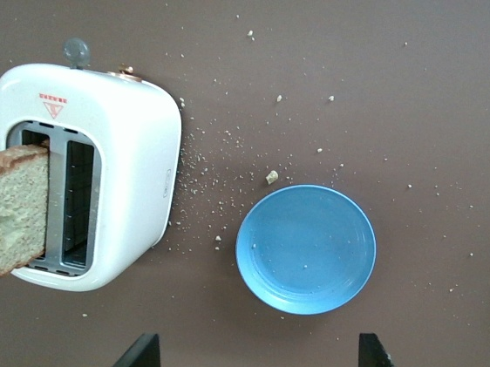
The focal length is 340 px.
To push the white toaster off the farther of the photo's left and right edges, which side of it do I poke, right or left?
left
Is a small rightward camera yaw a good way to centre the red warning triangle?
no
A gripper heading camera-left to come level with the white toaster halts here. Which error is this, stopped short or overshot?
stopped short
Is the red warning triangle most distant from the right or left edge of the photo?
right
